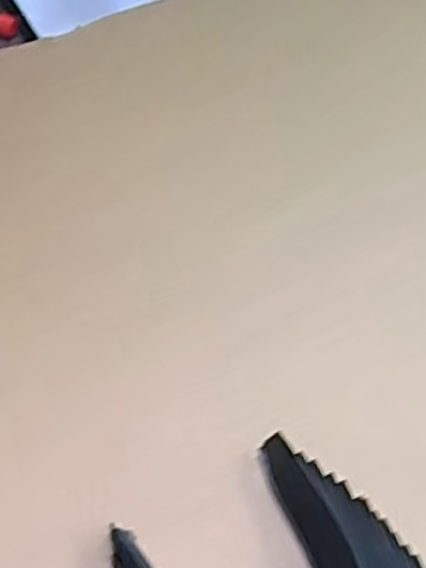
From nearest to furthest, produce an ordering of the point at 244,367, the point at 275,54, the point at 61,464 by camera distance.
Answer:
the point at 61,464 < the point at 244,367 < the point at 275,54

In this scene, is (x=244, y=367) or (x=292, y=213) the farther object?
(x=292, y=213)

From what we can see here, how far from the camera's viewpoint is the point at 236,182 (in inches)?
16.84

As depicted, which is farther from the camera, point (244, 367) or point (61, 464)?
point (244, 367)

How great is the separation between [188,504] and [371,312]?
0.125 metres

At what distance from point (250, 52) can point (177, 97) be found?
0.058 m

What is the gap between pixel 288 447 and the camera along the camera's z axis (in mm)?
322

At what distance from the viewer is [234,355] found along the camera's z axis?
0.363m

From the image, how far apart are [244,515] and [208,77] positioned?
0.840 feet

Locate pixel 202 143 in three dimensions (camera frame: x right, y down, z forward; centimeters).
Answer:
(-0.6, -7.7, 44.7)

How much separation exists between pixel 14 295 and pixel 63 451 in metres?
0.092

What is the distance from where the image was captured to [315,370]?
357 mm

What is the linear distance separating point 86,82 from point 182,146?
6.6 centimetres

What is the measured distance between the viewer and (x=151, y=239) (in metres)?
0.413

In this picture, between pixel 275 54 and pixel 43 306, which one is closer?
pixel 43 306

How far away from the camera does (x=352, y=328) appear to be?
37.3 centimetres

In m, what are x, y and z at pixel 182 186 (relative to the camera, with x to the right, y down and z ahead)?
(-0.017, -0.052, 0.433)

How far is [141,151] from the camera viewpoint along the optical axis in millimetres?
439

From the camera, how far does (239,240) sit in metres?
0.404

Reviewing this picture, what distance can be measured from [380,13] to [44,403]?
317mm

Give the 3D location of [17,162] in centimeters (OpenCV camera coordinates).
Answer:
(-10.2, -6.4, 41.4)

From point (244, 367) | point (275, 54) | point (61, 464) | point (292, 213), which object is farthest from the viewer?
point (275, 54)

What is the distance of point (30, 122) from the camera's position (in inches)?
16.78
